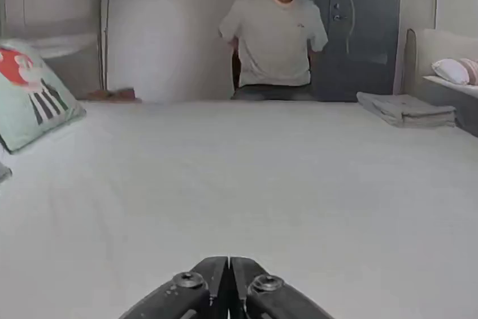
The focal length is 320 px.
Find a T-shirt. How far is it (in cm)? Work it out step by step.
Pixel: (276, 31)
Endpoints: (238, 50), (322, 24)
Span in the image = √((322 − 238)² + (50 − 24)²) = 88 px
Actual span ≈ 42.2 cm
Distance from the camera = focal length × actual span ÷ span in the image = 320 × 42.2 ÷ 88 = 153.5 cm
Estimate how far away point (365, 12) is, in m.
2.729
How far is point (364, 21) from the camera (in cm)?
275.4
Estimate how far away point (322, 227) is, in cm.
48.4
